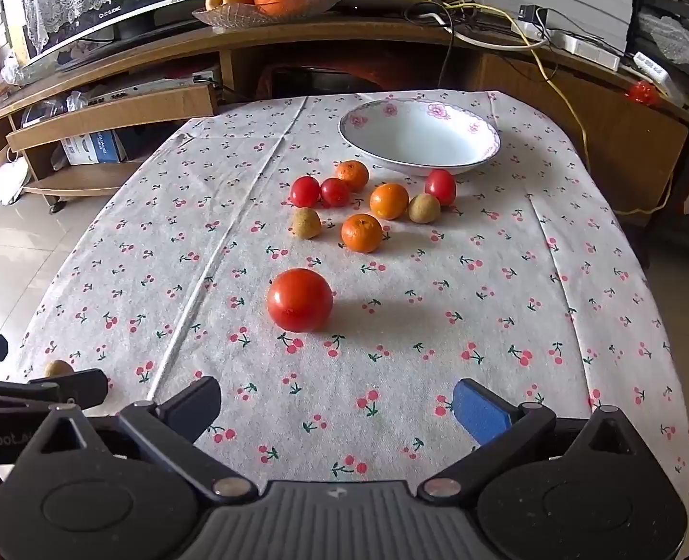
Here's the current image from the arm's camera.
Which object, the spot at (130, 120) or the spot at (106, 271), has more distance to the camera? Tell me briefly. Answer: The spot at (130, 120) sits farther back.
Not the pixel distance, the real one: how far is the spot at (106, 271) from the spot at (370, 35)? Report lengths in meters. Tell me briefly. Answer: My estimate is 0.467 meters.
Let me know the depth of the spot at (375, 18). Report lengths in meters. Tell me briefly. Answer: Roughly 0.454 meters.
How far is the spot at (450, 416) from me, looking through this camera? Report lengths in meters. Tell me briefly. Answer: Approximately 0.200 meters.
